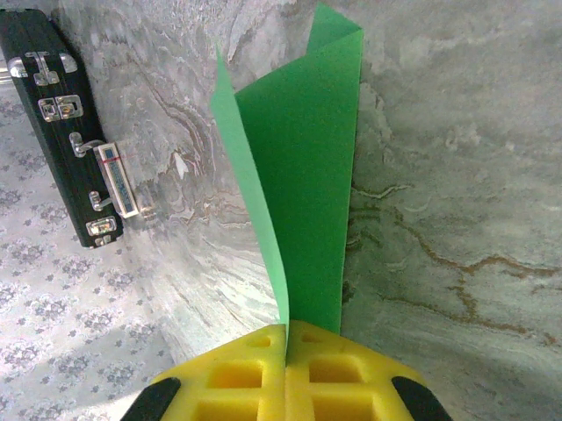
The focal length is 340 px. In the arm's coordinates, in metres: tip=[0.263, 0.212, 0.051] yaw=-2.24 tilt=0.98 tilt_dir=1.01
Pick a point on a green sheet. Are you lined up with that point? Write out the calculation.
Green sheet: pixel (287, 126)
Going straight down, the gripper lands at: (377, 286)
Gap right in the image ≈ -0.029 m
Gap up in the image ≈ 0.048 m
Image right, in the arm's axes = (cos(yaw), sin(yaw)) = (cos(-2.24), sin(-2.24)) = (-0.620, -0.784)
Image up, in the arm's axes = (-sin(yaw), cos(yaw)) = (0.784, -0.620)
Move = gap right × image right + gap up × image up = -0.029 × (-0.620, -0.784) + 0.048 × (0.784, -0.620) = (0.056, -0.007) m
Target = tip + move = (0.263, 0.212) + (0.056, -0.007) = (0.319, 0.205) m
Length of the move = √(0.056² + (-0.007)²) = 0.056 m
Lined up (within 0.02 m)? 0.056 ≥ 0.02, so no
